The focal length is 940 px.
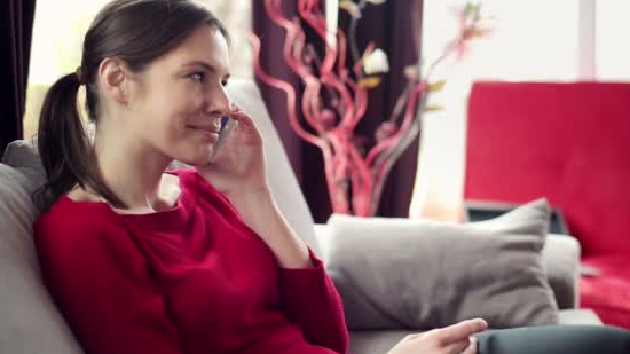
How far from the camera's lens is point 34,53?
9.73ft

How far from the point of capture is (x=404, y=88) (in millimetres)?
3339

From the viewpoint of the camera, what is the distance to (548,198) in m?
2.84

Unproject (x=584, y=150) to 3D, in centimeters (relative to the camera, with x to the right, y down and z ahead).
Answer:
(81, -8, 282)

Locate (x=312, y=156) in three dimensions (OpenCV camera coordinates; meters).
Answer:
(-0.01, -0.07, 3.40)

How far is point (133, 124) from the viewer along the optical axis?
4.35 feet

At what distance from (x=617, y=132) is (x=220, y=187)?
165cm

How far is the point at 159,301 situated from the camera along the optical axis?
1243 mm

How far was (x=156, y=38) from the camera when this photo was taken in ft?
4.25

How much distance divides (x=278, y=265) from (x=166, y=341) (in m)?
0.34

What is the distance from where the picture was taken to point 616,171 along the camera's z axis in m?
2.79

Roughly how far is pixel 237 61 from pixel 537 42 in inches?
46.8

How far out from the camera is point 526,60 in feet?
12.2

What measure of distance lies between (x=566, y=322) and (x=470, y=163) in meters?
1.02

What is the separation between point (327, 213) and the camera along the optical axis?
135 inches

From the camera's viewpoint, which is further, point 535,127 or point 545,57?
point 545,57

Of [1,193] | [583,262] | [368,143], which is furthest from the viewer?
[368,143]

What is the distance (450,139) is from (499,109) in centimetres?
91

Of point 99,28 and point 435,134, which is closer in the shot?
point 99,28

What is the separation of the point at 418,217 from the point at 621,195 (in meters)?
1.13

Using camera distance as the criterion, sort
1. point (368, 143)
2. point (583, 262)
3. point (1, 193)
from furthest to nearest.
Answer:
point (368, 143) > point (583, 262) > point (1, 193)

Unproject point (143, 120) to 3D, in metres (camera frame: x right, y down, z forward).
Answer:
(-0.24, -0.08, 1.31)

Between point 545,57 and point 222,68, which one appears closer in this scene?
point 222,68
